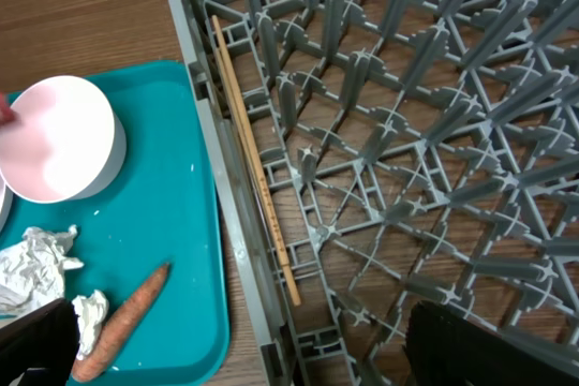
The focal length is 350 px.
### I want to know the distance between the gripper fingertips and the wooden stick at (250,150). No need to be exact. Spell it out.
eight inches

